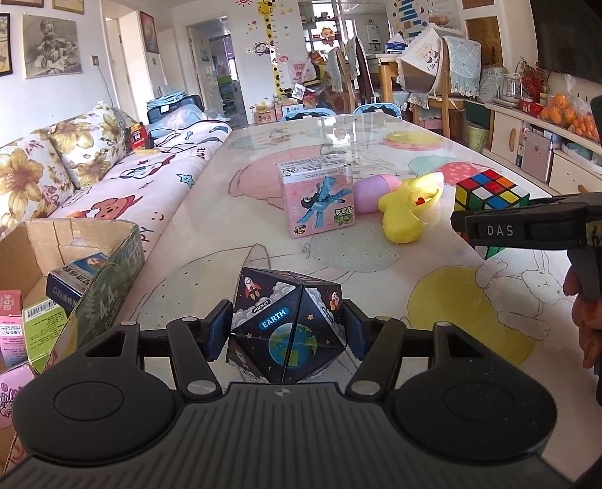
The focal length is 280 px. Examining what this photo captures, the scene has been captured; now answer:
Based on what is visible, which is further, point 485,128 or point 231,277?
point 485,128

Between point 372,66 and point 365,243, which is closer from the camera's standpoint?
point 365,243

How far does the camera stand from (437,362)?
0.067 metres

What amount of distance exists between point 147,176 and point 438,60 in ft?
5.870

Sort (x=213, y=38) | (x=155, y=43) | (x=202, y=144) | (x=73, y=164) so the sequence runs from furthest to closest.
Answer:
(x=213, y=38), (x=155, y=43), (x=202, y=144), (x=73, y=164)

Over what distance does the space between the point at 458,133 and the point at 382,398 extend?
2399 millimetres

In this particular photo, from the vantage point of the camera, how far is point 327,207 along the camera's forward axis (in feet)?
0.841

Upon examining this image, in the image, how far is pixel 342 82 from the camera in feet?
7.143

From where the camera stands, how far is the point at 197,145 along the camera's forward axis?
118.8cm

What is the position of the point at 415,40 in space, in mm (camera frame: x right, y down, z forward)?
(839, -1270, 1319)

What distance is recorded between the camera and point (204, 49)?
3661mm

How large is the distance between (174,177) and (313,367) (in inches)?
32.57

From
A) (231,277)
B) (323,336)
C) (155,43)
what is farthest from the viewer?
(155,43)

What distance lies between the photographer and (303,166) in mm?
250

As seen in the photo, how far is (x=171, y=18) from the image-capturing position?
277.4cm

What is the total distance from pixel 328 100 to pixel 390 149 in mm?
3733

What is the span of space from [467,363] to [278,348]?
77mm

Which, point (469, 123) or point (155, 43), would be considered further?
point (155, 43)

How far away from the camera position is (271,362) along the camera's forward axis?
0.368ft

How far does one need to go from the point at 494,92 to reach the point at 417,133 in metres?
1.353

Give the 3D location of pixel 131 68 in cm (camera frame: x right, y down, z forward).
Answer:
(-151.9, -167.3, 206.5)

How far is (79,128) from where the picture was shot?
0.895 meters

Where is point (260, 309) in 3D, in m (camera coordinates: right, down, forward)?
(-0.011, 0.031, 0.119)
